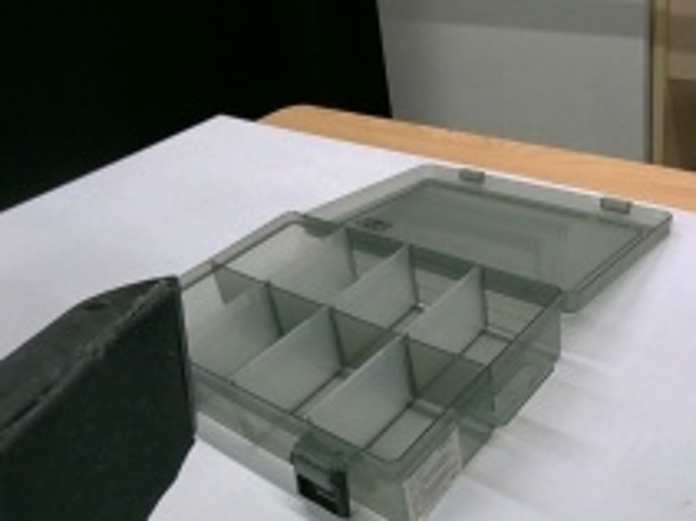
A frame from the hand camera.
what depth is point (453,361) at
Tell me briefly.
31.2 centimeters, roughly.
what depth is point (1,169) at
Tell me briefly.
105.9 centimeters, roughly.
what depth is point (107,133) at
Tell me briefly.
115.5 centimeters, roughly.
